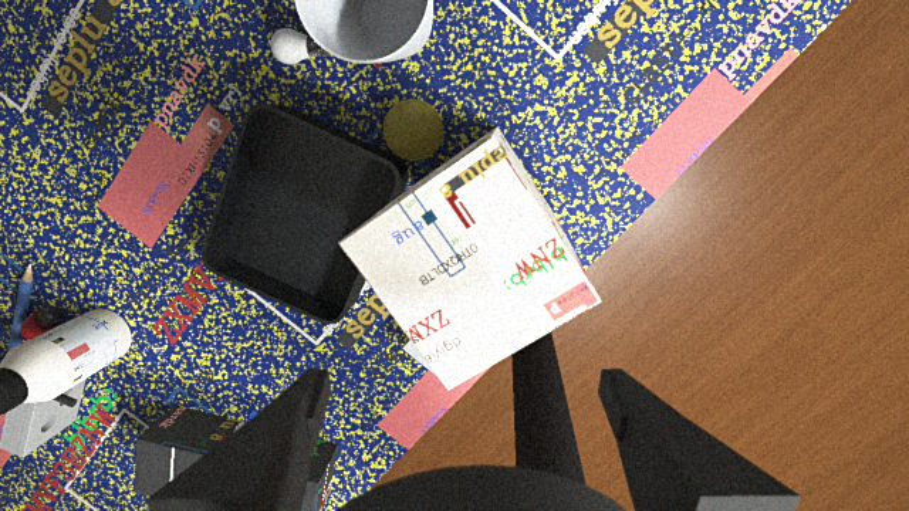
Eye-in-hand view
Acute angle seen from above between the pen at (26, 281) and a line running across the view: 67°
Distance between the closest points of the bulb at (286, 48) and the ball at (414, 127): 6 cm
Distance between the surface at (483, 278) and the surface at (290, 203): 25 cm
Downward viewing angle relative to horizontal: 74°
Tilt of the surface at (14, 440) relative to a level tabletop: 0°
